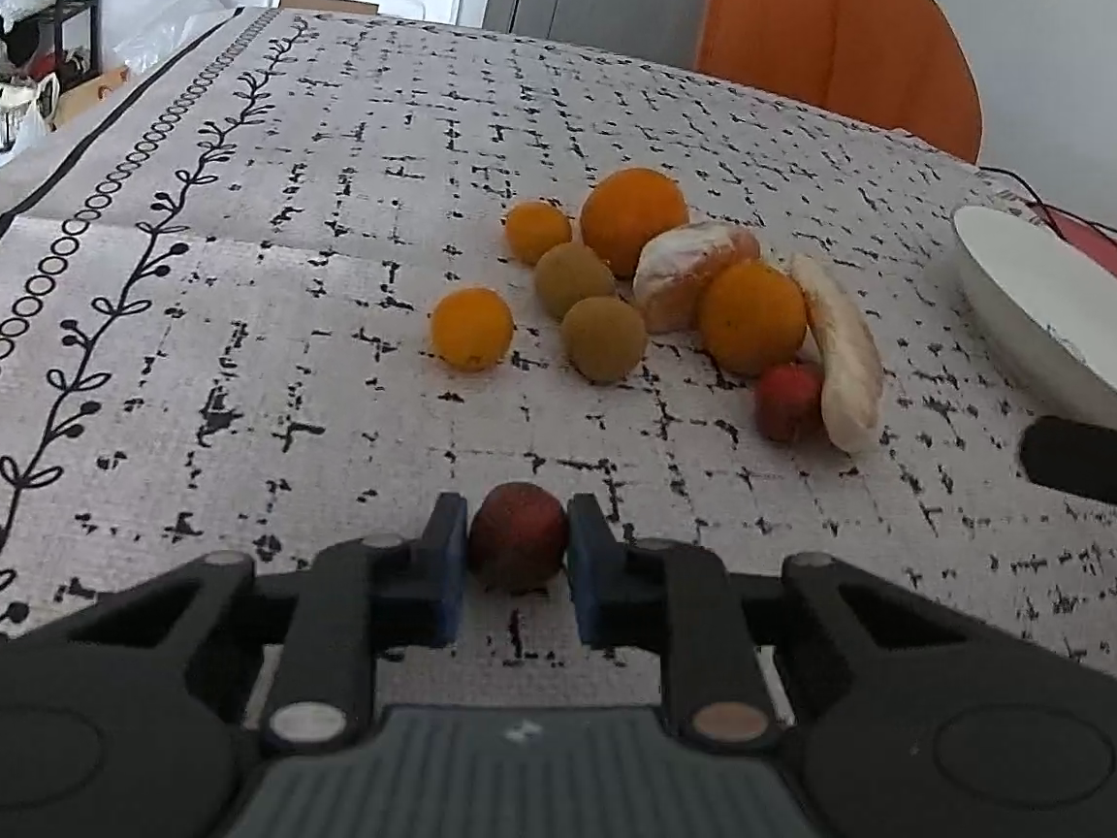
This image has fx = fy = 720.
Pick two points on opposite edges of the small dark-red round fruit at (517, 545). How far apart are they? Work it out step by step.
Real span ~ 2.4 cm
Edges: (517, 482), (517, 595)
Span in the image = 595 - 482 = 113 px
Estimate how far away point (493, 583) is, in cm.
14.3
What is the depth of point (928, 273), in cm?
35.8
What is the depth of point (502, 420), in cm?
20.5
